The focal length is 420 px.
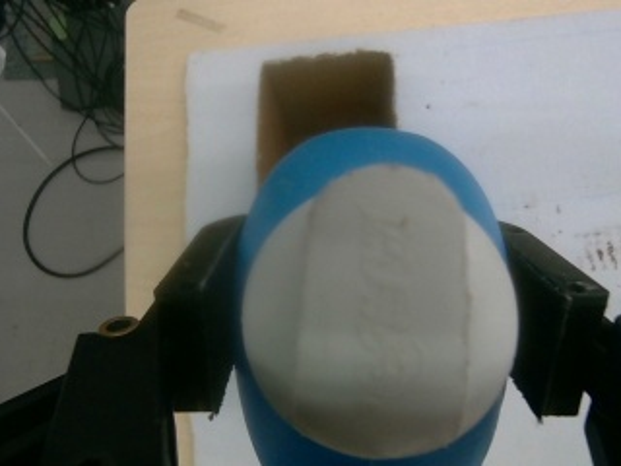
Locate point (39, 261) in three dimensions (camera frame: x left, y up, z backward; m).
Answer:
(0.787, -0.082, -1.233)

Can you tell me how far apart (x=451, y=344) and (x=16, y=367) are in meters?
1.484

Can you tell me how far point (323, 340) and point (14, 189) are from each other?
1500 millimetres

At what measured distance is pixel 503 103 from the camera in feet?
1.474

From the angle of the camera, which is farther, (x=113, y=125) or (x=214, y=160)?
(x=113, y=125)

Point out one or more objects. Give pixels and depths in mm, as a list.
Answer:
- bottle (377, 311): 64 mm

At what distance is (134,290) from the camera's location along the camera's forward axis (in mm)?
498

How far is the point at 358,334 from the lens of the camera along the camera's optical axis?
0.063 meters

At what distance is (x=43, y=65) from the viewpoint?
1296 millimetres

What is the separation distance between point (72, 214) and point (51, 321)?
12.24 inches

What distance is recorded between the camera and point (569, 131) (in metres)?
0.437

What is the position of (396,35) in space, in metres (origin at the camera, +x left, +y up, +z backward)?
(-0.098, 0.223, -0.474)

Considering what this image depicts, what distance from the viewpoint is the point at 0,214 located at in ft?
4.147

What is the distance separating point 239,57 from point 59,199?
3.268ft

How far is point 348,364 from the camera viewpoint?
6.3cm

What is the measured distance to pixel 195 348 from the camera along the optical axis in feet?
0.247

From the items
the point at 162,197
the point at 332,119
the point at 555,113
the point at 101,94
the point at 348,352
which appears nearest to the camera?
the point at 348,352

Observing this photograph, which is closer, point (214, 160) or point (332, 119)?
point (332, 119)
